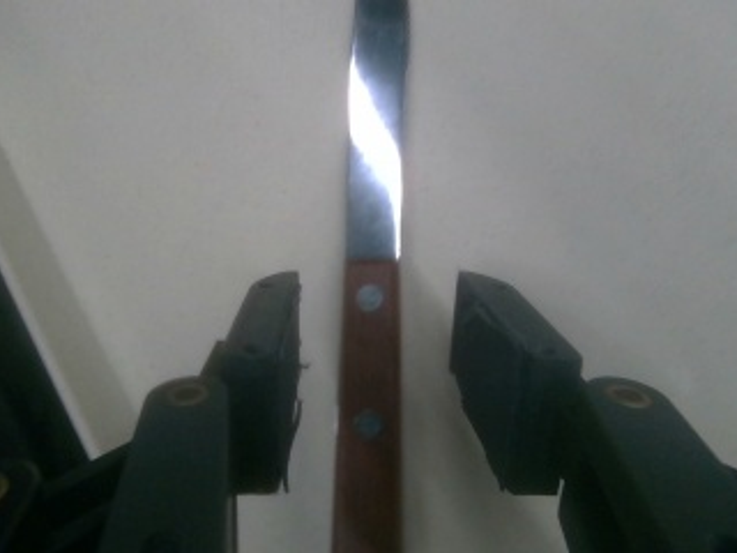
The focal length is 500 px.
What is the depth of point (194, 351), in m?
0.135
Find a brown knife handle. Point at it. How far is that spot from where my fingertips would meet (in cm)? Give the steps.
Where the fingertips would meet: pixel (370, 305), depth ≈ 11.2 cm
Brown knife handle: pixel (367, 526), depth ≈ 11.9 cm
Ahead = object depth - fingertip depth = 11.9 - 11.2 = 0.7 cm
Right of the fingertips ≈ 0.0 cm
Down from the fingertips ≈ 5.3 cm
Distance = √(ahead² + right² + down²) = √(0.7² + 0.0² + 5.3²) = 5.3 cm
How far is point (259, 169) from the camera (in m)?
0.139
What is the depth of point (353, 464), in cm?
12.2
